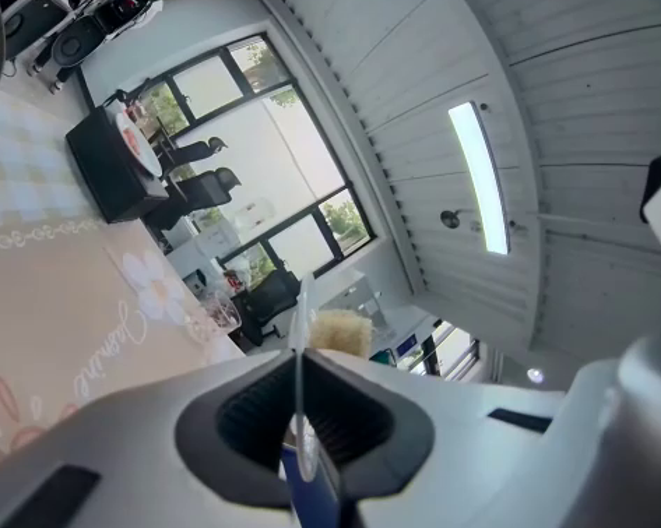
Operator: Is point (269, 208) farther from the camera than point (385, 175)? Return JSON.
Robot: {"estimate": false}
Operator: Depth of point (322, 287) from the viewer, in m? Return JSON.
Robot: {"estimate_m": 2.68}
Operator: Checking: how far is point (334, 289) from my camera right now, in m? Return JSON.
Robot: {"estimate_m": 2.52}
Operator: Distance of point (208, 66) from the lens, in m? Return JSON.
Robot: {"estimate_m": 1.78}
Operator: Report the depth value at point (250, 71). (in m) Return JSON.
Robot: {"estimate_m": 2.02}
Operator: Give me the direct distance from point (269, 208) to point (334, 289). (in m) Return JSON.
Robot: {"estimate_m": 1.21}
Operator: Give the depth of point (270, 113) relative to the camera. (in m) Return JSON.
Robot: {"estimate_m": 2.28}
